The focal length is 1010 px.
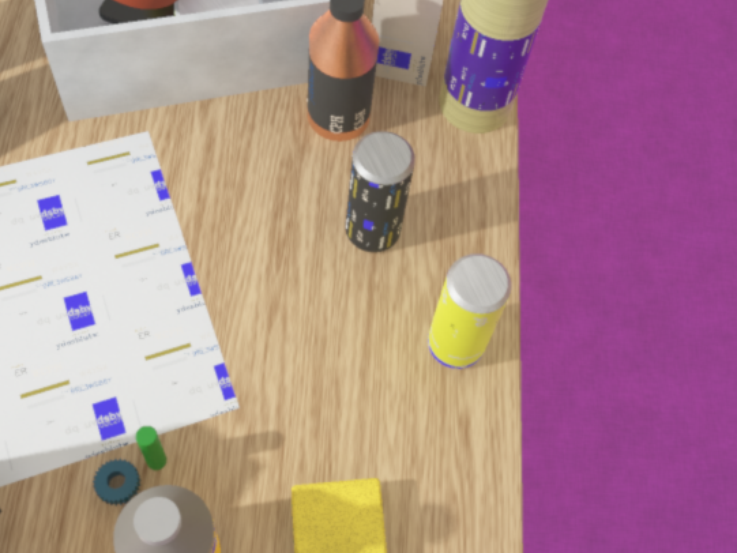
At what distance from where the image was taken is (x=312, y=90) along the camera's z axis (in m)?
0.965

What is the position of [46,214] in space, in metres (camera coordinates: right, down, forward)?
(-0.293, -0.057, 0.958)

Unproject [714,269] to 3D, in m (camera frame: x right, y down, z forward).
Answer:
(0.664, -0.014, 1.901)

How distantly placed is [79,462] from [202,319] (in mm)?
157

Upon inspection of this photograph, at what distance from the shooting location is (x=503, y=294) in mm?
805

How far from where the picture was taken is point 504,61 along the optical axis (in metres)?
0.926

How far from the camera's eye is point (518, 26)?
88.2cm

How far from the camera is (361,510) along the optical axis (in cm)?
83.3

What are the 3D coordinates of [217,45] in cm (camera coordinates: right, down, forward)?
(-14.0, -21.5, 95.6)

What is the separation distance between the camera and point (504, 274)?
813mm

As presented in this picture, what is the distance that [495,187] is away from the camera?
100.6 cm

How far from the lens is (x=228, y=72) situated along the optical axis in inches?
39.25

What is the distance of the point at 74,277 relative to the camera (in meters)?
0.933
